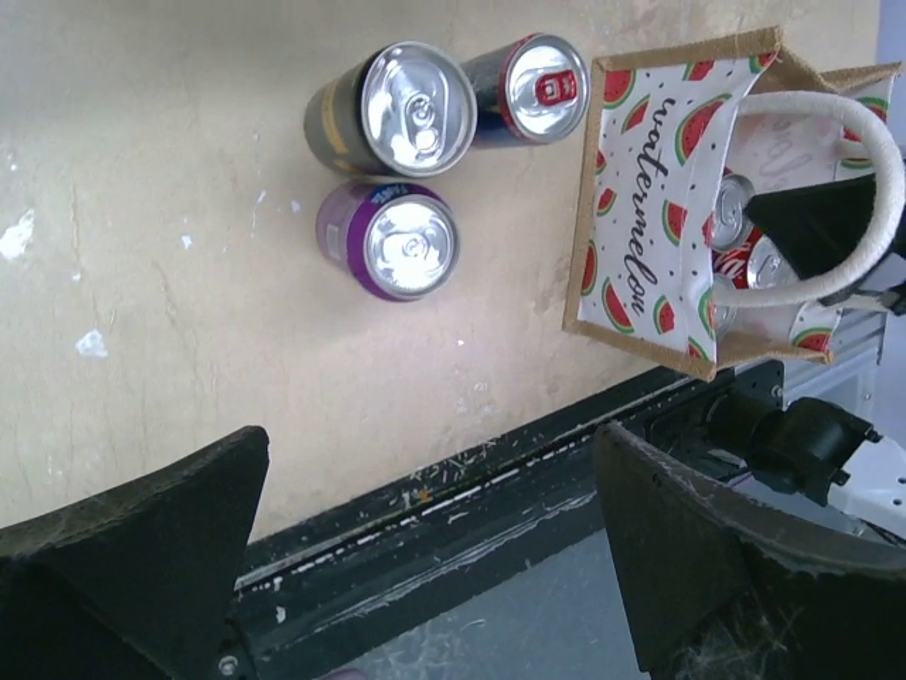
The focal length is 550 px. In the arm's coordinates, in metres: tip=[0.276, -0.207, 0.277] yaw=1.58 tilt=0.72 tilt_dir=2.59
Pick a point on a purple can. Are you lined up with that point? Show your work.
Purple can: at (391, 234)
Where the gripper would land if lowered vertically: (282, 297)
Offset right in the image ≈ 0.040 m
Offset up in the image ≈ 0.047 m
Image right, in the arm's axes = (cos(yaw), sin(yaw)) = (cos(1.58), sin(1.58)) = (-0.009, 1.000)
Image up, in the arm's axes = (-sin(yaw), cos(yaw)) = (-1.000, -0.009)
Move = offset right * image right + offset up * image up = 0.040 * (-0.009, 1.000) + 0.047 * (-1.000, -0.009) = (-0.047, 0.040) m
New position = tip + move = (0.276, -0.207) + (-0.047, 0.040) = (0.229, -0.167) m
Length of the move = sqrt((-0.047)^2 + 0.040^2) = 0.062 m
Lined up (within 0.02 m)? 0.062 >= 0.02, so no
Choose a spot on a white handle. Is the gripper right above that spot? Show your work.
White handle: at (882, 149)
Where the gripper would land if lowered vertically: (282, 297)
Offset right in the image ≈ 0.228 m
Offset up in the image ≈ 0.087 m
Image right, in the arm's axes = (cos(yaw), sin(yaw)) = (cos(1.58), sin(1.58)) = (-0.009, 1.000)
Image up, in the arm's axes = (-sin(yaw), cos(yaw)) = (-1.000, -0.009)
Move = offset right * image right + offset up * image up = 0.228 * (-0.009, 1.000) + 0.087 * (-1.000, -0.009) = (-0.089, 0.227) m
New position = tip + move = (0.276, -0.207) + (-0.089, 0.227) = (0.187, 0.020) m
Length of the move = sqrt((-0.089)^2 + 0.227^2) = 0.244 m
Lined up (within 0.02 m)? 0.244 >= 0.02, so no
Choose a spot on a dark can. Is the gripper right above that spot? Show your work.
Dark can: at (398, 114)
Where the gripper would land if lowered vertically: (282, 297)
Offset right in the image ≈ 0.033 m
Offset up in the image ≈ 0.100 m
Image right, in the arm's axes = (cos(yaw), sin(yaw)) = (cos(1.58), sin(1.58)) = (-0.009, 1.000)
Image up, in the arm's axes = (-sin(yaw), cos(yaw)) = (-1.000, -0.009)
Move = offset right * image right + offset up * image up = 0.033 * (-0.009, 1.000) + 0.100 * (-1.000, -0.009) = (-0.100, 0.032) m
New position = tip + move = (0.276, -0.207) + (-0.100, 0.032) = (0.176, -0.175) m
Length of the move = sqrt((-0.100)^2 + 0.032^2) = 0.105 m
Lined up (within 0.02 m)? 0.105 >= 0.02, so no
